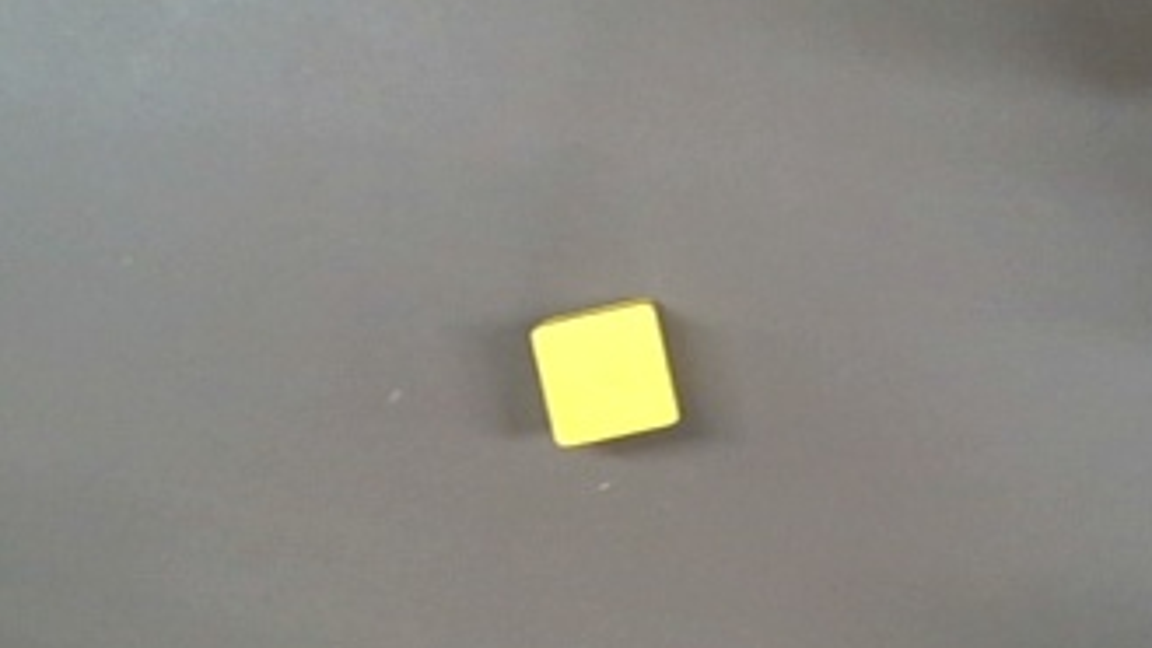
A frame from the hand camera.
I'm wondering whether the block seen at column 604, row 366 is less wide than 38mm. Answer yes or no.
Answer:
No.
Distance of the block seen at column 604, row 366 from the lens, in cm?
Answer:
It's 54.1cm away.
